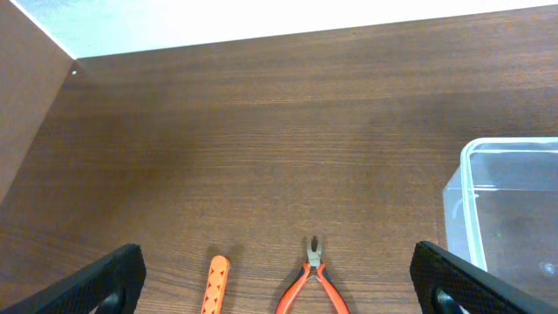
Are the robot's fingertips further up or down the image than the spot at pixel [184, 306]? Up.
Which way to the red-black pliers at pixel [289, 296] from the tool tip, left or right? Right.
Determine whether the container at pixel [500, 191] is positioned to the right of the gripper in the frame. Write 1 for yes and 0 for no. 1
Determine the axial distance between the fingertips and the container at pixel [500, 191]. 197 mm.
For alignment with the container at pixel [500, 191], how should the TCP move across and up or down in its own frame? Right: 249 mm and down: 101 mm.
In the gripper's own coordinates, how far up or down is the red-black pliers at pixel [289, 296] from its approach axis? Down: 199 mm.
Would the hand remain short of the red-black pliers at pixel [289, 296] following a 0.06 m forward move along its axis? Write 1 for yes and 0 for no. 1
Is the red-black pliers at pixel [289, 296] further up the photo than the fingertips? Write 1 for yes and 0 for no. 0.
